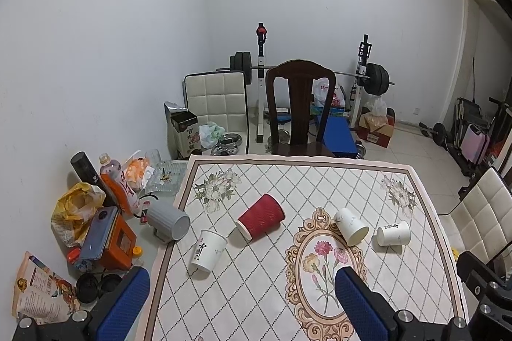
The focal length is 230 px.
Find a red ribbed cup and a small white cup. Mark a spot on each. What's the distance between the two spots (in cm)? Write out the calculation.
Red ribbed cup: pixel (264, 215), depth ~ 56.6 cm
Small white cup: pixel (390, 235), depth ~ 50.9 cm
Offset in the image plane ~ 35.1 cm
Depth offset = 56.6 - 50.9 = 5.7 cm
Straight-line distance = sqrt(offset in the image plane**2 + depth offset**2) = sqrt(35.1**2 + 5.7**2) = 35.6 cm
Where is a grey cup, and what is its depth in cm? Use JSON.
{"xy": [170, 222], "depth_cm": 56.3}
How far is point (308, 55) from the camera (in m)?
1.863
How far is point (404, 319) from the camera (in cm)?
6.5
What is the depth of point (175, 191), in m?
0.740
